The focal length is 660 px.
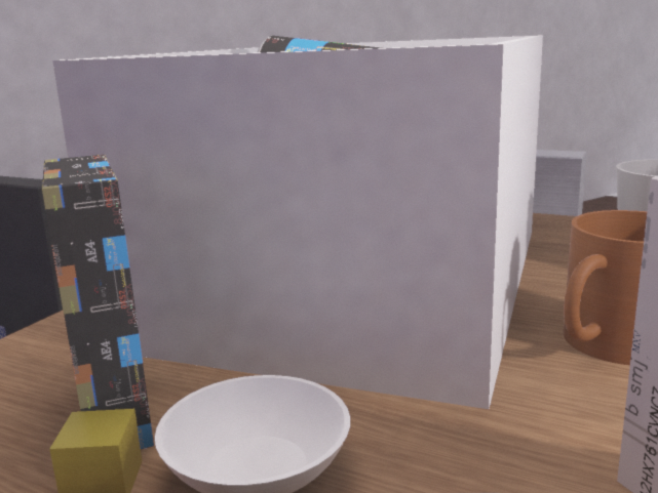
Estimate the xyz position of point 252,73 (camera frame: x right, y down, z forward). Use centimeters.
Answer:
(-4.7, -10.6, 40.2)

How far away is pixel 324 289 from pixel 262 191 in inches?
2.98

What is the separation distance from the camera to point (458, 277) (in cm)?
39.6

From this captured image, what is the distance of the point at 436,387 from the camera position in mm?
423

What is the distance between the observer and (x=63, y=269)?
34.2 centimetres

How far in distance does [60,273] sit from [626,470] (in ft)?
1.013

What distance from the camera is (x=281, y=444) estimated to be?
380mm

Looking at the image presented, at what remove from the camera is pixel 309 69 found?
15.32 inches

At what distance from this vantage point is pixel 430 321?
1.348 feet

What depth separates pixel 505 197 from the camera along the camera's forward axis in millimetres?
422

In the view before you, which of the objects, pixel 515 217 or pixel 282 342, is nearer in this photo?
pixel 282 342

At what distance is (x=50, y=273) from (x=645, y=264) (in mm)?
1510

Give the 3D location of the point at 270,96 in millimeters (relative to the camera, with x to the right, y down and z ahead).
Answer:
(-36, -92, 403)

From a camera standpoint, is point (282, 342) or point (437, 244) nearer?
point (437, 244)

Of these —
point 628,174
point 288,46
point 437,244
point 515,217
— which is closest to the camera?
point 437,244

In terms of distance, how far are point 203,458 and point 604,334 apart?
0.941 feet

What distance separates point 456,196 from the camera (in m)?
0.382

